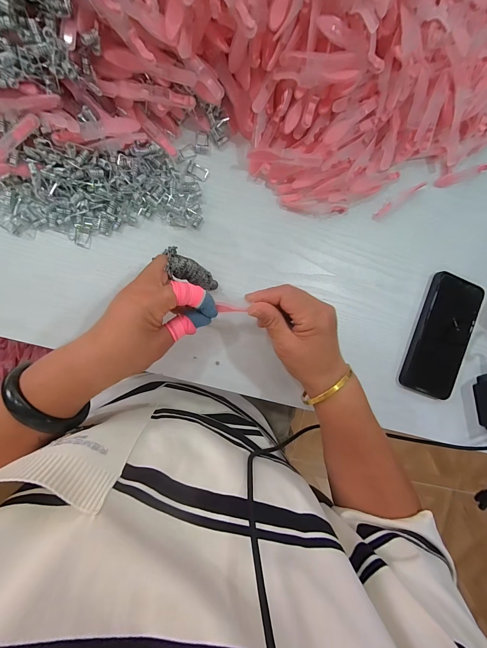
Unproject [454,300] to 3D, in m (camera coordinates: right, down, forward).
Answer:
(0.275, -0.030, 0.371)

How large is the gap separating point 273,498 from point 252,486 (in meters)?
0.020

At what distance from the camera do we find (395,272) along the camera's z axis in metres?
0.368

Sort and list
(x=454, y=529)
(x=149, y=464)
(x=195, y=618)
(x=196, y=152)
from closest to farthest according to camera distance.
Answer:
(x=195, y=618), (x=149, y=464), (x=196, y=152), (x=454, y=529)

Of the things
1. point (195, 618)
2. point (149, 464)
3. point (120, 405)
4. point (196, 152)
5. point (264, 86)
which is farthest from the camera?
point (120, 405)

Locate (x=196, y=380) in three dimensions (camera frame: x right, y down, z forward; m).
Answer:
(-0.055, 0.065, 0.329)

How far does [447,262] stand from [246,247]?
28.0cm

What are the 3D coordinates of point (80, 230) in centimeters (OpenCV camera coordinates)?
(-17.2, -9.9, 30.1)

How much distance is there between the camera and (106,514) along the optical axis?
0.181 meters

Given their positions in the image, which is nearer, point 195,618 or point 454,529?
point 195,618

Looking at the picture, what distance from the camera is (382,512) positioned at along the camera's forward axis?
0.286 meters

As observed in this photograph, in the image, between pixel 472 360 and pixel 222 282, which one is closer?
pixel 222 282

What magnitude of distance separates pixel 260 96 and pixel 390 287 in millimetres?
263

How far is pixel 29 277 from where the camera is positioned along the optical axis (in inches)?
11.87

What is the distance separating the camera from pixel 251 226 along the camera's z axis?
33.6cm

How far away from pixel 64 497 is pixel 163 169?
1.000ft

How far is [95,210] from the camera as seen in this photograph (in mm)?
297

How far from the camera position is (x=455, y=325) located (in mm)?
372

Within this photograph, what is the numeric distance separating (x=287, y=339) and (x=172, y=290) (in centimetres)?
11.1

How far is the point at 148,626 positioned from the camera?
0.490 feet

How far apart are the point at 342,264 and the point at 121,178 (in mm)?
266

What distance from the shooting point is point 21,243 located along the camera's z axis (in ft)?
0.972

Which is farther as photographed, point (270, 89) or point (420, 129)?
point (420, 129)
